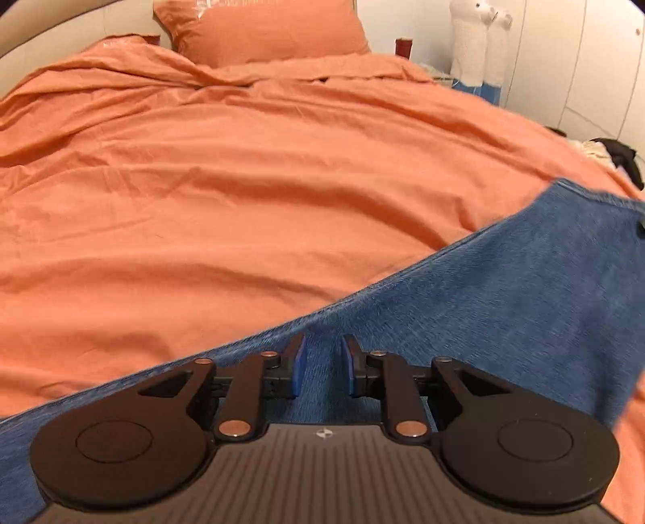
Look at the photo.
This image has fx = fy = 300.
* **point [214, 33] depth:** 57 centimeters
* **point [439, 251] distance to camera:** 22 centimeters
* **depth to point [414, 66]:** 72 centimeters
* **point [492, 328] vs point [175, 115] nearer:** point [492, 328]
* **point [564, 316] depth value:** 18 centimeters
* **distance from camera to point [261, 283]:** 20 centimeters
